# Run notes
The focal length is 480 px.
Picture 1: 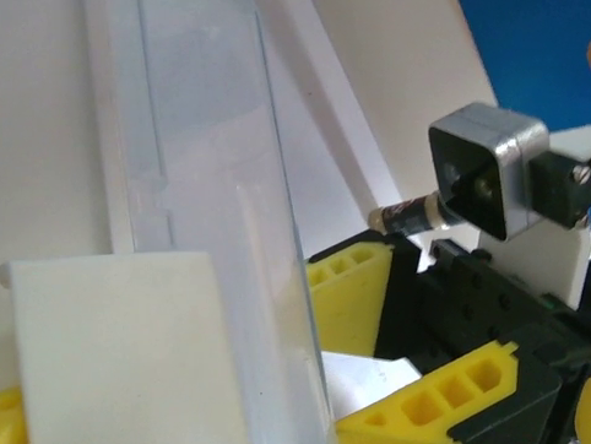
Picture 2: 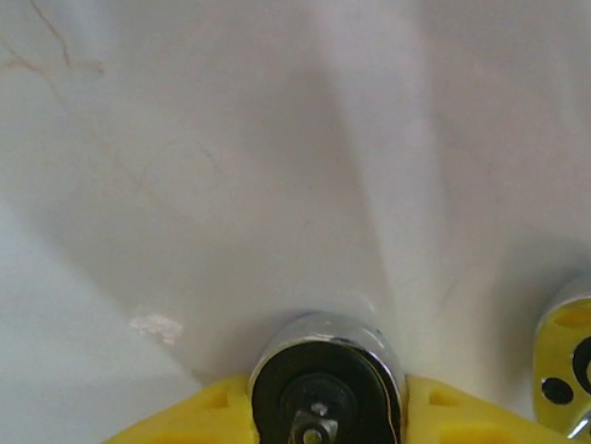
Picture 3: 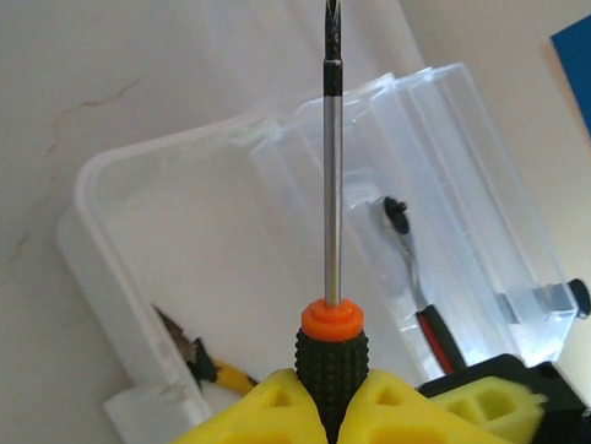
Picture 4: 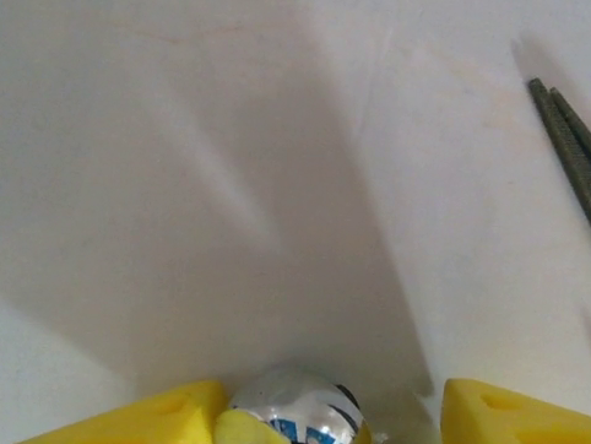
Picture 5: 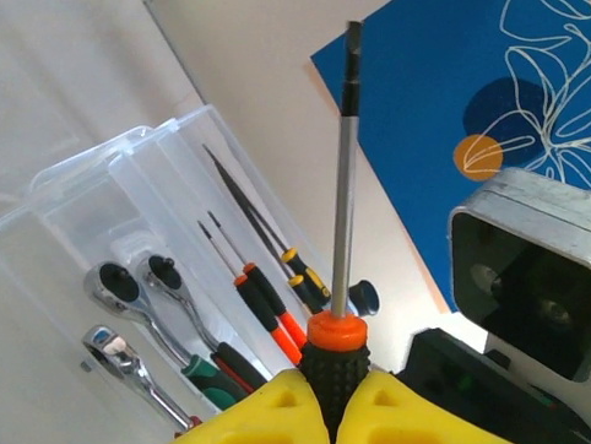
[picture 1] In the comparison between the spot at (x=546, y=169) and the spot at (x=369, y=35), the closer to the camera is the spot at (x=546, y=169).
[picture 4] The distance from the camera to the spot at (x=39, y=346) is 93 mm.
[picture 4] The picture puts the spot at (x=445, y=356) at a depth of 91 mm.
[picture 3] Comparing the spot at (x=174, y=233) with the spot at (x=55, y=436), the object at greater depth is the spot at (x=174, y=233).
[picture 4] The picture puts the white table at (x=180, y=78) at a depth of 84 mm.
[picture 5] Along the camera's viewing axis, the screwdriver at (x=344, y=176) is 92 mm out.
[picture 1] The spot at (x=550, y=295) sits 184 mm from the camera.
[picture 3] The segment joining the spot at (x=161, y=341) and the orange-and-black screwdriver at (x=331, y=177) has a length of 167 mm.
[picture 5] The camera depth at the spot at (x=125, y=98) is 519 mm.
